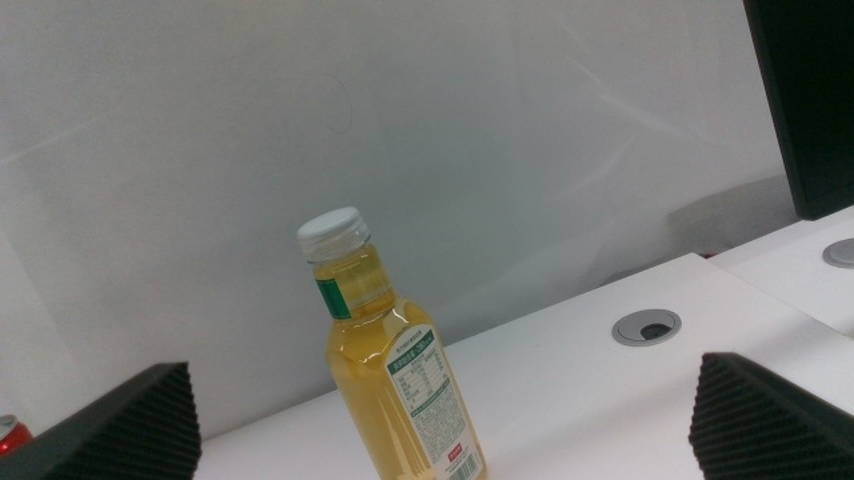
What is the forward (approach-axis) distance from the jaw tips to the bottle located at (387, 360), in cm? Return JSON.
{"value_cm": 19.9}
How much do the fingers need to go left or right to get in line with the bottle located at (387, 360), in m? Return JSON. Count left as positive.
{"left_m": 0.028}
